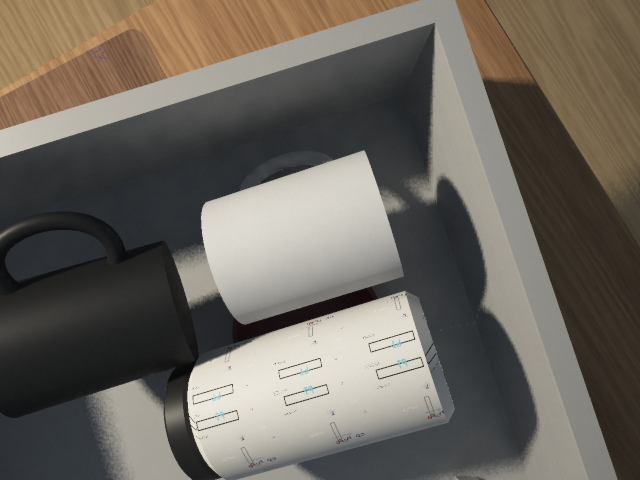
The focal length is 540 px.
The camera is separated from the spot at pixel 457,17 by 28.1 centimeters.
The camera is separated from the spot at pixel 229,457 by 28.9 centimeters.
Seen from the camera, the spot at pixel 515,20 lies further off than the mug near 299,235 by about 97.7 centimeters.
The z-distance from the camera to the jar near 307,391 is 28.0 centimeters.
From where the picture was taken, the spot at pixel 410,469 is about 38.3 centimeters away.
Measured from the camera, the spot at pixel 553,330 is 27.2 centimeters away.
